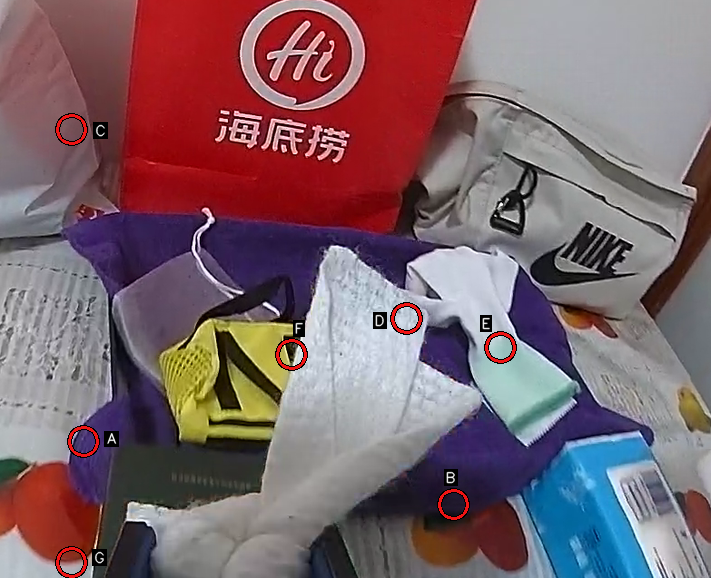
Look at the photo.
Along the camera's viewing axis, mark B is 11.5 inches out.
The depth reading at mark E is 15.2 inches.
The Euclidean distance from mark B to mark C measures 13.4 inches.
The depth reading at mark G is 7.8 inches.
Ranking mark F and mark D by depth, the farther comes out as mark F.
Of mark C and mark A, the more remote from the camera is mark C.
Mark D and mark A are 6.4 inches apart.
